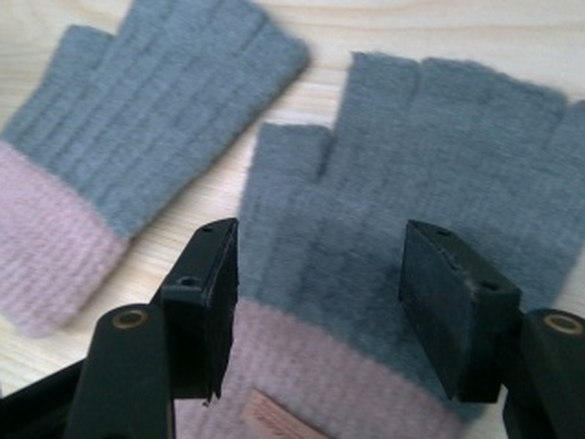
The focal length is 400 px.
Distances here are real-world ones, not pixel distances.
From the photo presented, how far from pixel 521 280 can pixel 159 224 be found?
5.00 inches

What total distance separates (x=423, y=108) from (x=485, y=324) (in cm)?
9.2

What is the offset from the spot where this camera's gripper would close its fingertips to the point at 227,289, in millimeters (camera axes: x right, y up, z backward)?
(-20, -9, 26)

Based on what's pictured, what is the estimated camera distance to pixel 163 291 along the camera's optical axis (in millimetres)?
69

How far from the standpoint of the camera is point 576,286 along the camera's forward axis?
0.382 ft

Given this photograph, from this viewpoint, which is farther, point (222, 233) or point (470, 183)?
point (470, 183)

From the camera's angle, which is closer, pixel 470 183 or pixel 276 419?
pixel 276 419

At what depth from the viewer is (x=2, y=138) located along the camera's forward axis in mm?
166

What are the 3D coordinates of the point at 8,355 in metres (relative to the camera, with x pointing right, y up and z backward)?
(-0.118, -0.057, -0.160)

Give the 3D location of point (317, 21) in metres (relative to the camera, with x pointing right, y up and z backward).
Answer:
(0.010, 0.080, -0.160)

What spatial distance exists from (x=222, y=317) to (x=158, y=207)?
78 mm

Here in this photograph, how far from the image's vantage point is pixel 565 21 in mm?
134

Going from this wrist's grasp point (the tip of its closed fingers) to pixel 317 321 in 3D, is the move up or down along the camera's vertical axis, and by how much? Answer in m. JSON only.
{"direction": "down", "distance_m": 0.026}

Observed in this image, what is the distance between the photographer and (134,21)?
6.93 inches

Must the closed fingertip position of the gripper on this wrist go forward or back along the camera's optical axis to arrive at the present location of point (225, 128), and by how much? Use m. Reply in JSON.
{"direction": "forward", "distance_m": 0.037}

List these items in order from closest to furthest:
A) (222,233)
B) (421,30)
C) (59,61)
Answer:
(222,233) < (421,30) < (59,61)

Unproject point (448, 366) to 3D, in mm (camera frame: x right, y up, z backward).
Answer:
(29, -28, -76)

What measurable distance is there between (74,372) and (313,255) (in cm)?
8.4

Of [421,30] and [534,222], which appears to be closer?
[534,222]

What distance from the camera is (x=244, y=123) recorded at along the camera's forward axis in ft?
0.498

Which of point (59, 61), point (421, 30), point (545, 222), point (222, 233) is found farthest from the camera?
point (59, 61)

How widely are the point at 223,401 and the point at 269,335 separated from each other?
0.073 ft

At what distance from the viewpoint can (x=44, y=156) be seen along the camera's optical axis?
16.1cm

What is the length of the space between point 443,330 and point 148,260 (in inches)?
4.51

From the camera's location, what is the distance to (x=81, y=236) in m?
0.145

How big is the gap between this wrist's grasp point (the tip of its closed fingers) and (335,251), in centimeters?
2.1

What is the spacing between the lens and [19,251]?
145 mm
